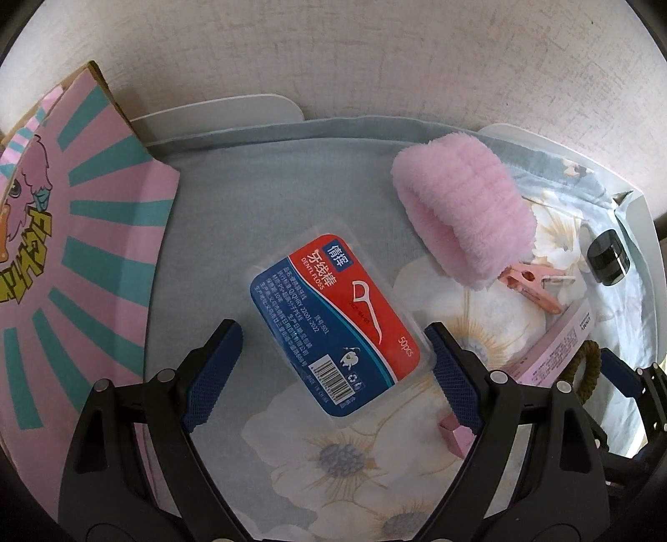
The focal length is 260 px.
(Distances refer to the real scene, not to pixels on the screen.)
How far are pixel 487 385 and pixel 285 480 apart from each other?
10.9cm

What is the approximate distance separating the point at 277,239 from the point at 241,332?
49 millimetres

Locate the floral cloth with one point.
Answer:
(259,200)

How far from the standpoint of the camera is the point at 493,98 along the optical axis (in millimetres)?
88

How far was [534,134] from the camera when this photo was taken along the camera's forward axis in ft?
0.324

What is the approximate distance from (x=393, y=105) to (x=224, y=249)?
0.114 m

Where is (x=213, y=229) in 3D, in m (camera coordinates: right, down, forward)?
(-0.064, -0.021, 0.127)

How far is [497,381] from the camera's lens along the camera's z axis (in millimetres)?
64

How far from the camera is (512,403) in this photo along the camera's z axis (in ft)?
0.176

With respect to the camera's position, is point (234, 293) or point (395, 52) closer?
point (395, 52)

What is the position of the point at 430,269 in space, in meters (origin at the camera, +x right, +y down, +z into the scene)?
(0.050, 0.000, 0.125)

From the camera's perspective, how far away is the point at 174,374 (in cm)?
6.7

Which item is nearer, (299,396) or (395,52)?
(395,52)

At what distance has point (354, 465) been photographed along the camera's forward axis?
3.98 inches

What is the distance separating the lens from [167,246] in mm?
124

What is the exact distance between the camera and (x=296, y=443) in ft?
0.344

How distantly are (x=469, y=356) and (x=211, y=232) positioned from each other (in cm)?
13.4
